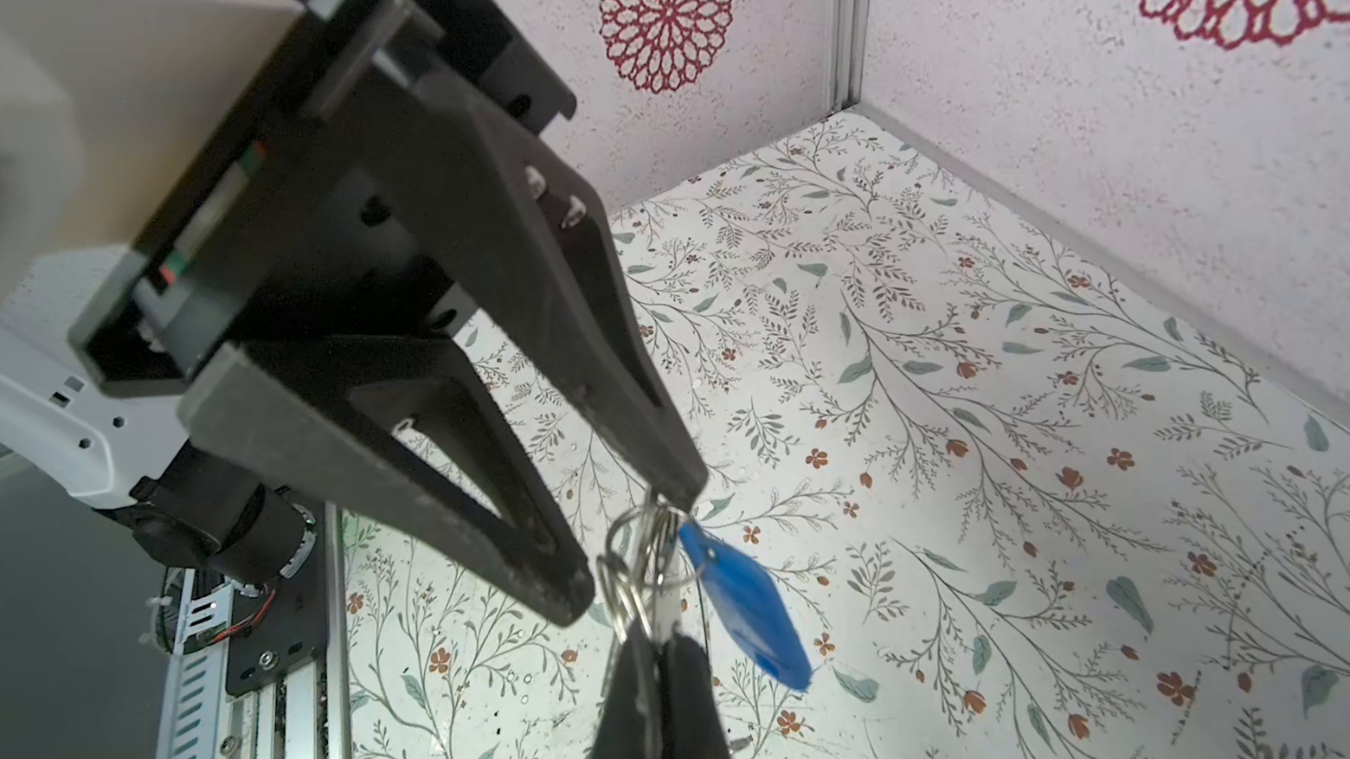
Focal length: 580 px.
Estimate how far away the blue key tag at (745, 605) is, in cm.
11.8
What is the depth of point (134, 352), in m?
0.115
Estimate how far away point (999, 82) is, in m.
0.607
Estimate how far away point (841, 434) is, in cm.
47.3
